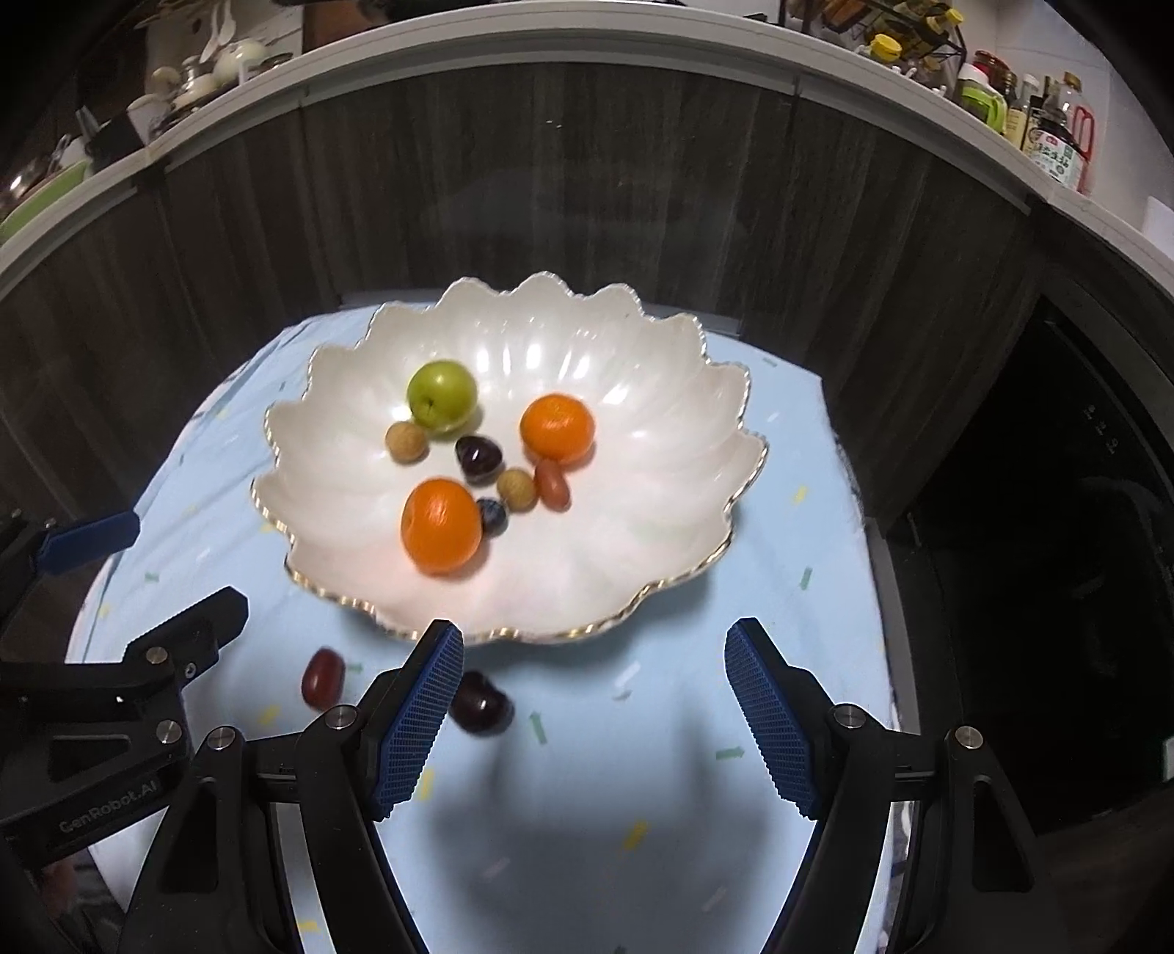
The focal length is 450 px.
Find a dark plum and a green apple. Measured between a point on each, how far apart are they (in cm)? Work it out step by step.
Dark plum: pixel (478, 456), depth ≈ 25.8 cm
Green apple: pixel (442, 394), depth ≈ 26.8 cm
Gap across the image ≈ 5.0 cm
Depth gap = 26.8 − 25.8 = 1.0 cm
Straight-line distance = √(gap across the image² + depth gap²) = √(5.0² + 1.0²) = 5.1 cm
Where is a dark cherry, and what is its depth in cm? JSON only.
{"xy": [480, 704], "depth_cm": 17.9}
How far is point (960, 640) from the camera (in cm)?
48.4
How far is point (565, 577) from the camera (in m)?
0.234
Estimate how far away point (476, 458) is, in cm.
25.8
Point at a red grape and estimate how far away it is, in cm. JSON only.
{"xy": [323, 678], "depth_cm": 18.4}
